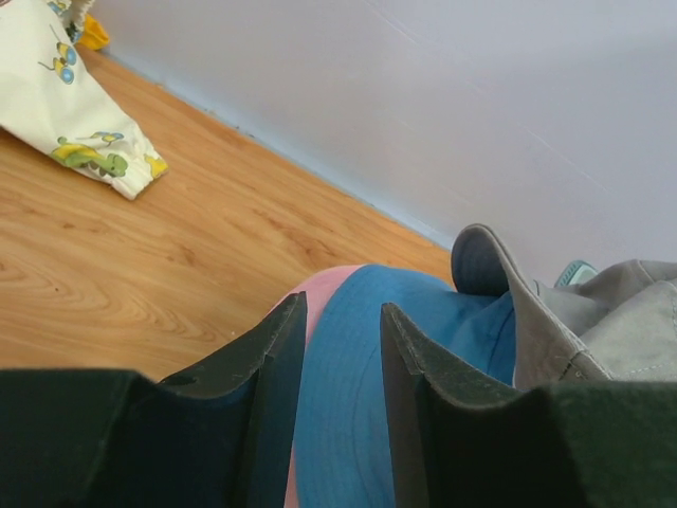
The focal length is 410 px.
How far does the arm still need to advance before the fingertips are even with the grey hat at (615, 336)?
0.5 in

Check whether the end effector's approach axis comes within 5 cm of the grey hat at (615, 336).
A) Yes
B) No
B)

